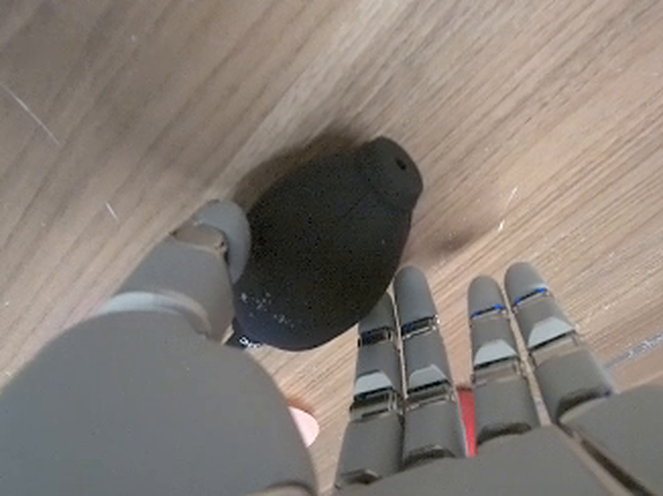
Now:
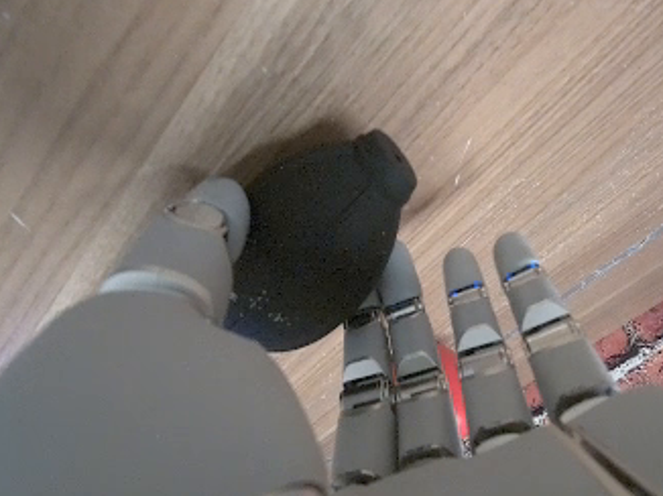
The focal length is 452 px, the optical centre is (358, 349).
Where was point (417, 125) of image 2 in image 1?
[466, 167]
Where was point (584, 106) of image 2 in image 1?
[631, 168]
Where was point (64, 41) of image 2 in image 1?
[173, 63]
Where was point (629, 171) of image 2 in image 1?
out of view
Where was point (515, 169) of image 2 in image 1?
[560, 222]
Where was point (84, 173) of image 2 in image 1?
[170, 176]
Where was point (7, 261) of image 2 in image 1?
[95, 245]
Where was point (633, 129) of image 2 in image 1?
out of view
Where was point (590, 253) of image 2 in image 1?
[638, 320]
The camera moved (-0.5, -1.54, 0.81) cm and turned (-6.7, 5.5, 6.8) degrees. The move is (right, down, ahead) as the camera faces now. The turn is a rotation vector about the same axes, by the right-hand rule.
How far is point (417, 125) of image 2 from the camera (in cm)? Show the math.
Same point in image 1: (466, 167)
Lens distortion: small, but non-square pixels can throw off triangulation
Estimated depth ≈ 16.6 cm
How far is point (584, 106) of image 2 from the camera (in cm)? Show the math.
Same point in image 1: (631, 168)
Lens distortion: small, but non-square pixels can throw off triangulation
Estimated depth ≈ 19.6 cm
